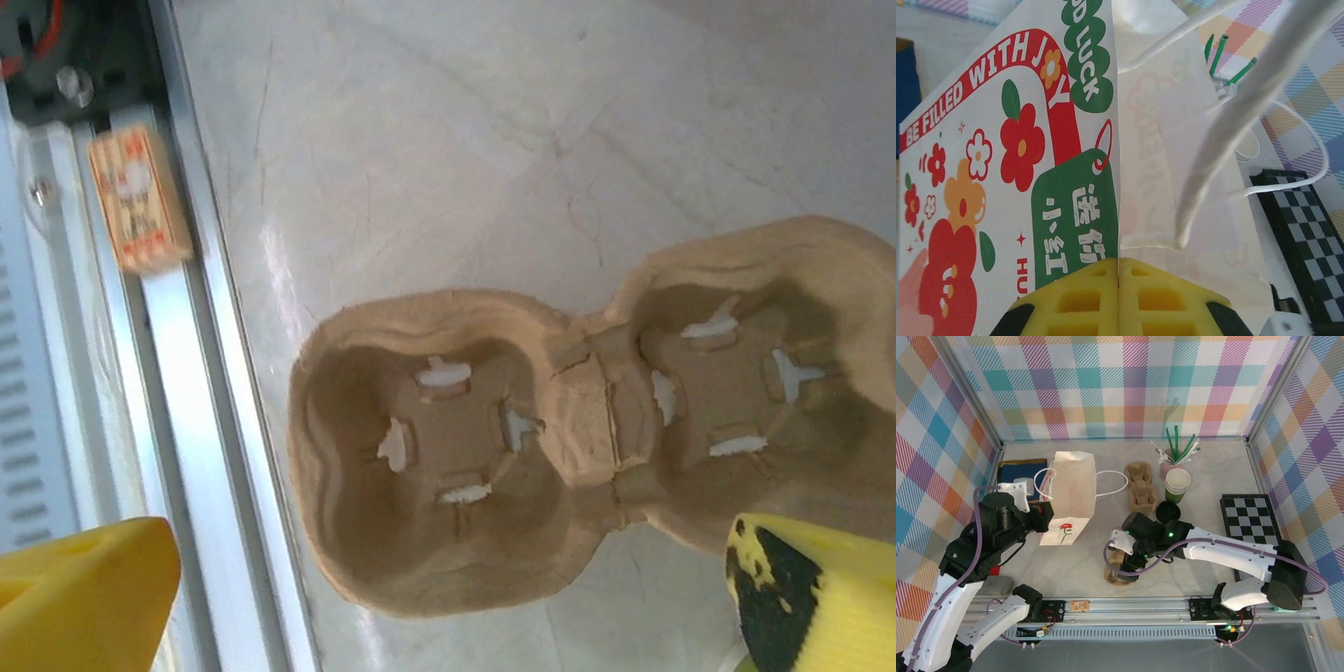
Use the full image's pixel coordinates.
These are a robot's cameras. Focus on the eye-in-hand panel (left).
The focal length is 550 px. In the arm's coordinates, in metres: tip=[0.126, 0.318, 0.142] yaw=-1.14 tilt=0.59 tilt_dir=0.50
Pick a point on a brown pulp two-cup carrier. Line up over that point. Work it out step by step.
Brown pulp two-cup carrier: at (560, 448)
Spot straight below the gripper: (465, 467)
Gap right in the image ~ 0.032 m
Gap up in the image ~ 0.010 m
Image right, in the arm's axes = (cos(yaw), sin(yaw)) = (cos(-1.14), sin(-1.14)) = (0.418, -0.909)
Image up, in the arm's axes = (-sin(yaw), cos(yaw)) = (0.909, 0.418)
Move = gap right * image right + gap up * image up = 0.032 * (0.418, -0.909) + 0.010 * (0.909, 0.418) = (0.022, -0.025) m
Target = tip + move = (0.126, 0.318) + (0.022, -0.025) = (0.148, 0.293) m
Distance to move = sqrt(0.022**2 + (-0.025)**2) = 0.033 m
Lined up already (within 0.02 m)? 0.033 >= 0.02, so no
